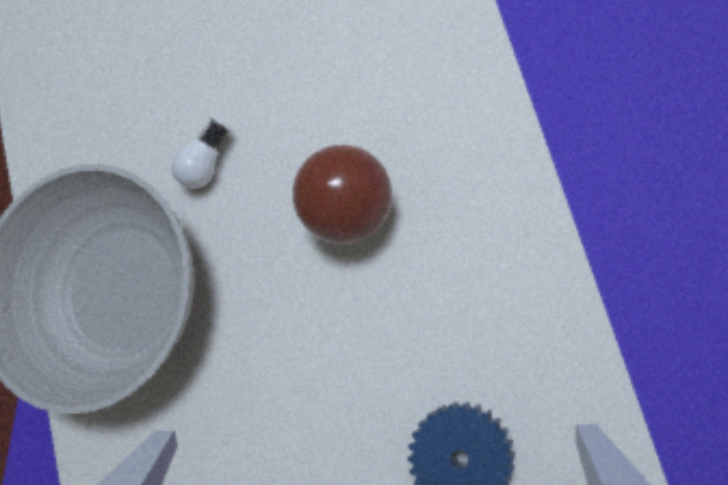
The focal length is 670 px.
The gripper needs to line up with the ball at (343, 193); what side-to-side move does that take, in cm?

It's 1.9 cm to the left.

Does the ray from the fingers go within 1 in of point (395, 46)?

Nope.

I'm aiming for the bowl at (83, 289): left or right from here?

Hmm, left.

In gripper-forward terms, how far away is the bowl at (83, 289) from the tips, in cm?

Approx. 17.0 cm.

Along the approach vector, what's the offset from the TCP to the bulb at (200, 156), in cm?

That'd be 17.7 cm.

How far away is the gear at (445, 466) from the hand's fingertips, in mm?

The gap is 126 mm.

